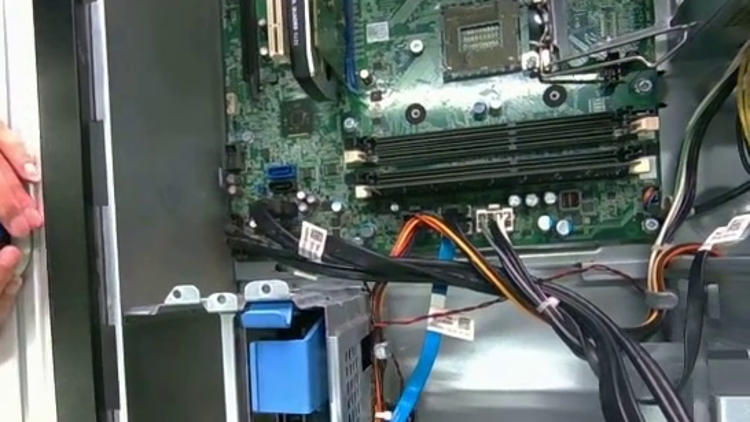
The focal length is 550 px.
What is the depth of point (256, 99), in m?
0.343
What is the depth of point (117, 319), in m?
0.204
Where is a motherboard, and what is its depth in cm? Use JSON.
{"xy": [388, 92], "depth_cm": 32.3}
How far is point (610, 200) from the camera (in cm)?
29.0
